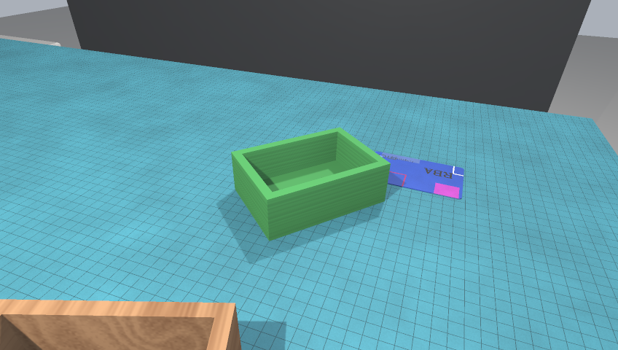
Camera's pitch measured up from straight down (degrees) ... 57 degrees
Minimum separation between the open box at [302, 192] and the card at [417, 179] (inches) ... 0.2 inches
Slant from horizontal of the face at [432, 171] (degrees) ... 0 degrees
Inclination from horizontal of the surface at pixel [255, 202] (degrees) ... 90 degrees
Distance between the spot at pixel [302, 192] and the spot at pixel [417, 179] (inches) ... 5.1 inches
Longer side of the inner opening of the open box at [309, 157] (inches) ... 3.6 inches
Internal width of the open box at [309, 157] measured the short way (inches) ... 2.3 inches
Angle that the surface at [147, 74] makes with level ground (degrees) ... 0 degrees
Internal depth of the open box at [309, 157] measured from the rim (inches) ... 1.2 inches
